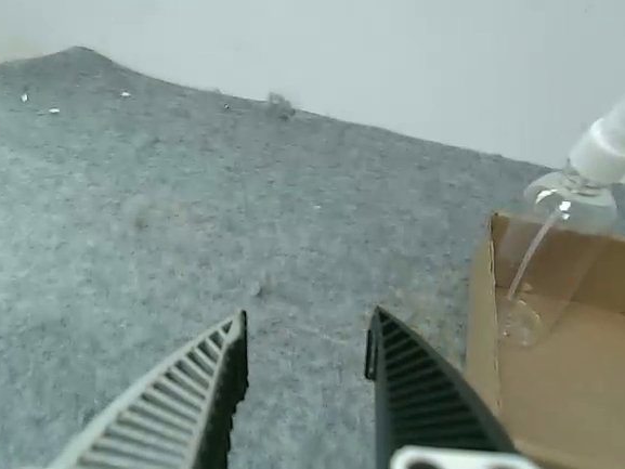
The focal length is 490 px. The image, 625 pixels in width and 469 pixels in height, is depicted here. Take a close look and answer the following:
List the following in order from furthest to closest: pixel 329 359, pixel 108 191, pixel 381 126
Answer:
pixel 381 126, pixel 108 191, pixel 329 359

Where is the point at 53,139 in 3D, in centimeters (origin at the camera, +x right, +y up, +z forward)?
(-23.3, 8.6, 43.9)

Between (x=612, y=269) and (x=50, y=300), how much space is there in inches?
13.85

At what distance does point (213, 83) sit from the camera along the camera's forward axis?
0.57 m

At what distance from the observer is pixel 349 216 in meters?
0.38

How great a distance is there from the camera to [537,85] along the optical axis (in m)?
0.45

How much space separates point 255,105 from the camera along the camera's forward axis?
0.52 metres

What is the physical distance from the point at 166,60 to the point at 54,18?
15.9 cm

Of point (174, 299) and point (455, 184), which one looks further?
point (455, 184)

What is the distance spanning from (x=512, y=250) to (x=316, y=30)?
310mm

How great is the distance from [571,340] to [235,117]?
13.92 inches

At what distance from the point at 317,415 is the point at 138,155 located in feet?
0.94

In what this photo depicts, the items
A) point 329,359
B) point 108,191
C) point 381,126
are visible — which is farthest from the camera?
point 381,126

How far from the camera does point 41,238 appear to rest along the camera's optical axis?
0.33 metres

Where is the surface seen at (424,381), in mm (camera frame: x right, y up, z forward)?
(23, -31, 101)

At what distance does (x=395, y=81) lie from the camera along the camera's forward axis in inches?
19.43

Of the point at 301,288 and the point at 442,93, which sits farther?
the point at 442,93

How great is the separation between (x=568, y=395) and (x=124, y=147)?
385mm

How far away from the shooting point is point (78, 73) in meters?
0.55

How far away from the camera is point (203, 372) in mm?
108

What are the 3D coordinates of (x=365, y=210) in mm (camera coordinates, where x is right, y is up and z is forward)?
(42, 19, 388)

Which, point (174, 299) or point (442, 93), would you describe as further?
point (442, 93)

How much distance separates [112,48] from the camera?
1.943ft
